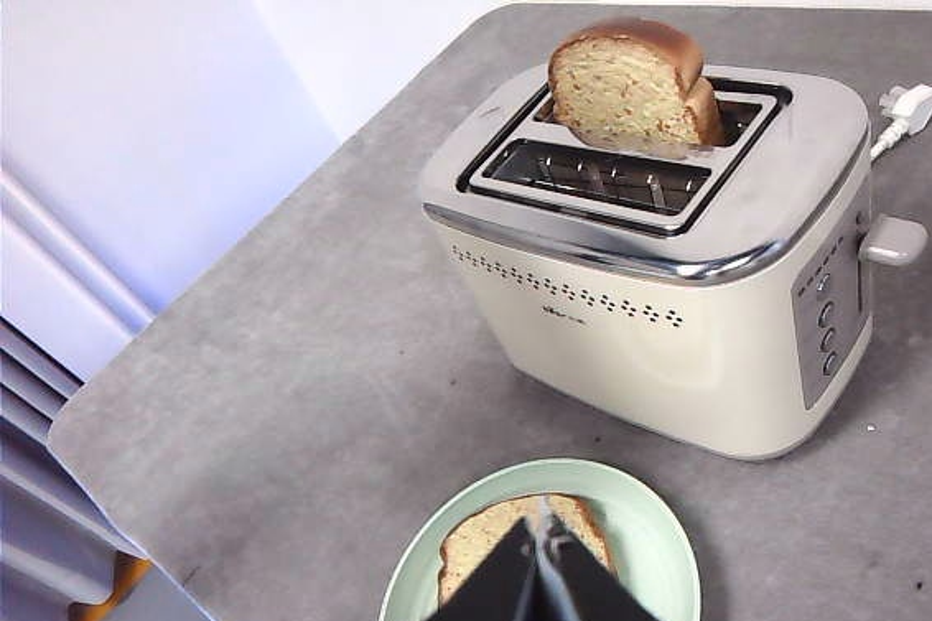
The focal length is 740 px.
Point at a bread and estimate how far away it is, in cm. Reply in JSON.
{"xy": [628, 86], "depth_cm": 41.5}
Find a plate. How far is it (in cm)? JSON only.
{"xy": [652, 555], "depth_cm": 45.3}
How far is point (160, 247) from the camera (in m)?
1.43
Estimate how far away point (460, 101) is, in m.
0.90
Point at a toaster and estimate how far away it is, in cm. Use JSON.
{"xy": [685, 289], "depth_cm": 35.1}
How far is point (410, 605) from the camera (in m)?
0.49
